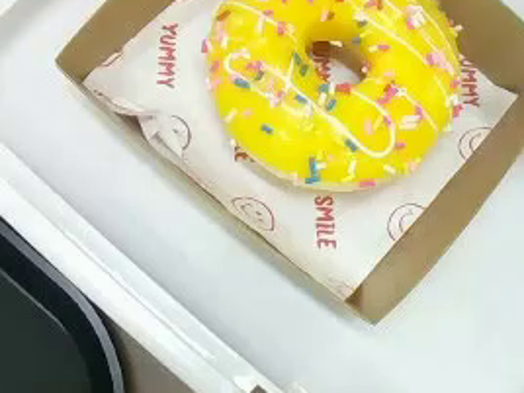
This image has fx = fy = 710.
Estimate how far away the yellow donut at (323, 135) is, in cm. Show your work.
True span ~ 8.6 cm
Edges: (210, 68), (458, 68)
Span in the image = 458 - 210 = 248 px
Distance = focal length * true span / span in the image = 710 * 8.6 / 248 = 24.6 cm
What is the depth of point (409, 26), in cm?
23.8
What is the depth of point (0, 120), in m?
0.24
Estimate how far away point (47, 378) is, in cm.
24.0
